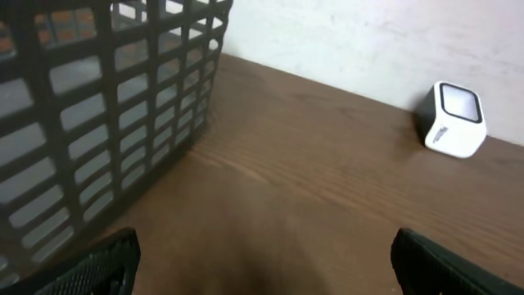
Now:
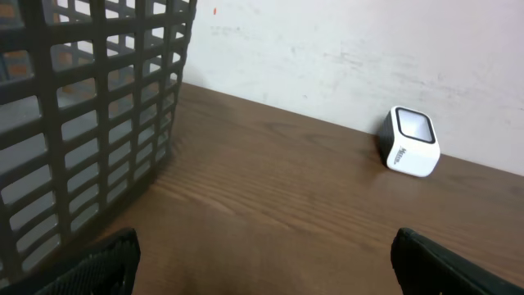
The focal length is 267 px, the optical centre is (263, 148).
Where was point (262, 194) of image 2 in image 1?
[295, 166]
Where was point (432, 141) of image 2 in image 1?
[479, 120]
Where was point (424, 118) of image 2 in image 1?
[471, 95]
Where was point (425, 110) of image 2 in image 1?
[473, 86]
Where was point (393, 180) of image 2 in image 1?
[430, 160]
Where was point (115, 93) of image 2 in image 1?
[161, 58]
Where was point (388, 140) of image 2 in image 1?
[428, 118]
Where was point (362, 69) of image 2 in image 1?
[406, 40]
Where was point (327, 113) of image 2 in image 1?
[364, 87]
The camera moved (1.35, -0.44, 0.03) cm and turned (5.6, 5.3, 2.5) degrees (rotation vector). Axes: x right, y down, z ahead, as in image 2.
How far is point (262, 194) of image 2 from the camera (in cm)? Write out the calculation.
Same point in image 1: (295, 166)
Lens distortion: small
Corrected for the turn = (295, 166) rotated by (-5.6, -5.3, -2.5) degrees = (272, 191)
Disparity in x = 272 - 262 = 10 px
Pixels from centre = 272 - 263 = 9 px
Depth = (focal length · move right - pixels from centre · move ahead) / disparity = (267 · 1.35 - 9 · 0.03) / 10 = (360.45 - 0.27) / 10 = 360.18 / 10 = 36.0 cm
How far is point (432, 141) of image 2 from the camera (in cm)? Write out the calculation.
Same point in image 1: (479, 120)
Lens distortion: small
Corrected for the turn = (479, 120) rotated by (-5.6, -5.3, -2.5) degrees = (439, 139)
Disparity in x = 439 - 432 = 7 px, too small to triangulate
Depth by eye ≈ 48.6 cm
